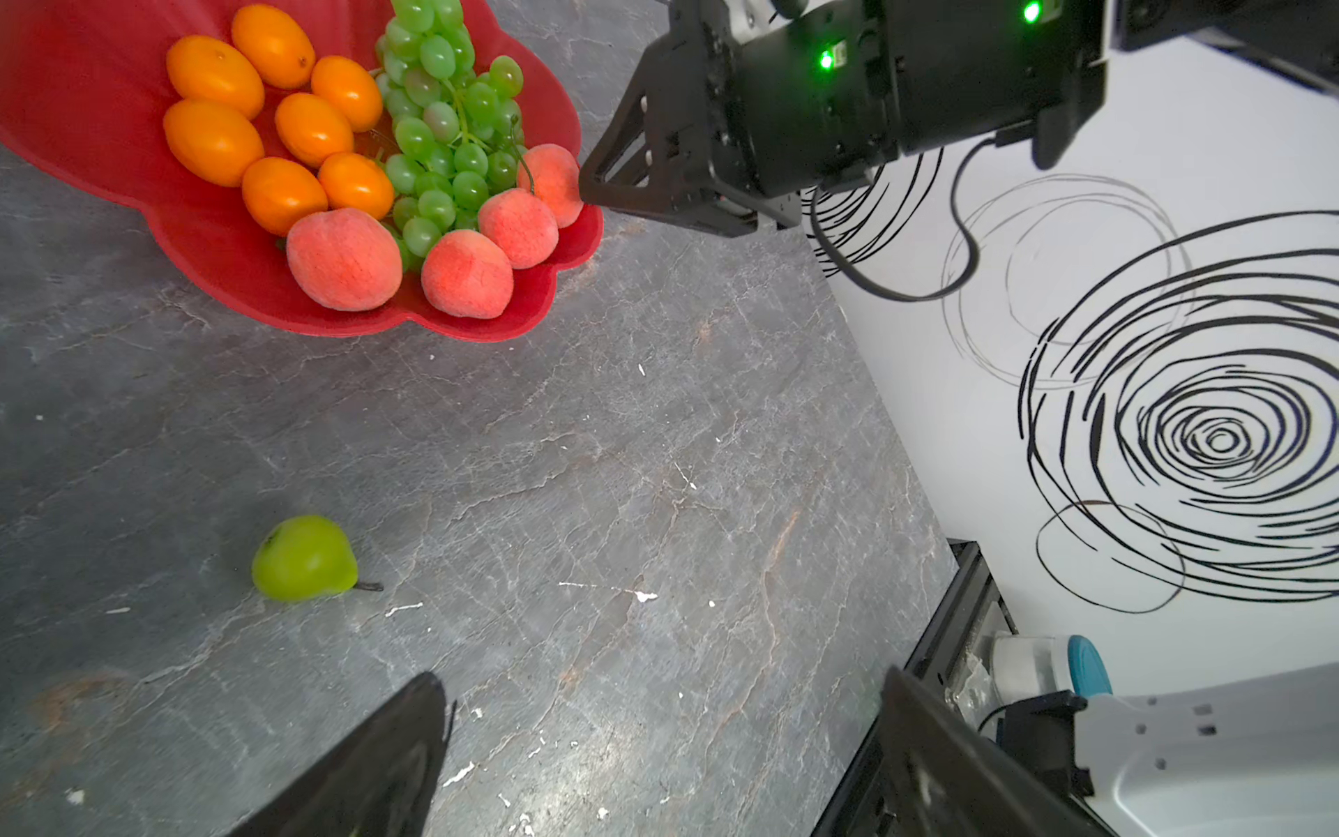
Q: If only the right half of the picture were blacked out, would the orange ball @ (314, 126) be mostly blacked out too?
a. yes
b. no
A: b
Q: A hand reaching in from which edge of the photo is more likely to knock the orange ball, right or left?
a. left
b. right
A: a
